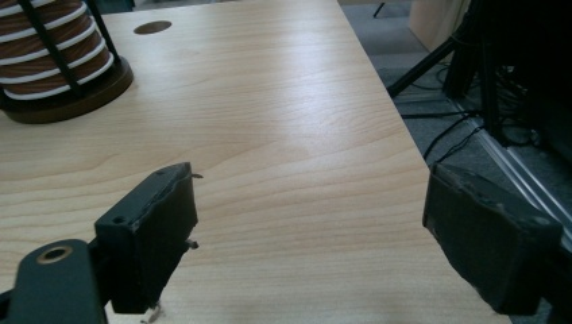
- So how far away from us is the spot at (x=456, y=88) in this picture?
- Close to 134.5 centimeters.
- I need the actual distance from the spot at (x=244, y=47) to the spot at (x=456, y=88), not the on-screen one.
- About 134.5 centimeters.
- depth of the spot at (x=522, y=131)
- 117.6 centimeters.
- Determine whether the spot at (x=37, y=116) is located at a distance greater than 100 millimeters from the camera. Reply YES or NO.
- YES.
